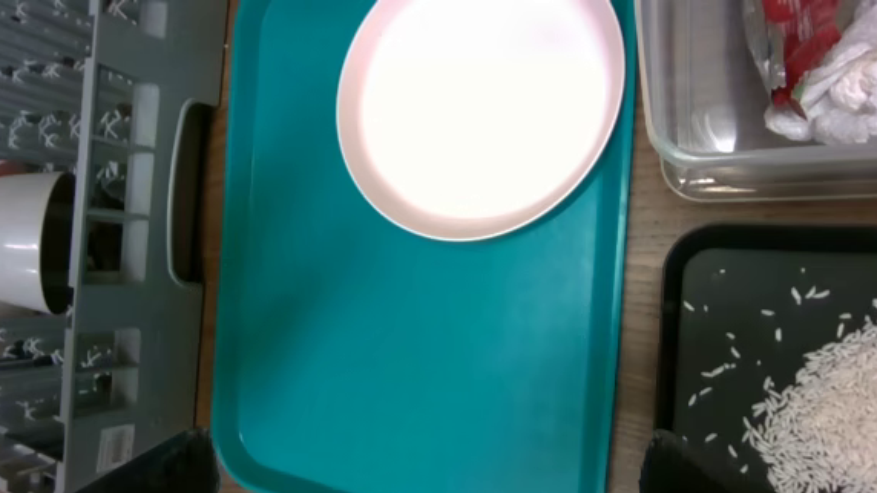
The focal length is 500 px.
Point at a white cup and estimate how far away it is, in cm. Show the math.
Position in the image: (20, 231)
Endpoints: (17, 305), (23, 175)
Span in the image = √((23 − 17)² + (305 − 175)²) = 130 px
True span ≈ 10.0 cm
Distance = focal length × true span ÷ span in the image = 500 × 10.0 ÷ 130 = 38.5 cm
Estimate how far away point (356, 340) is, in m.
0.36
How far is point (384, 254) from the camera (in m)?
0.35
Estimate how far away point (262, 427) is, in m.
0.40
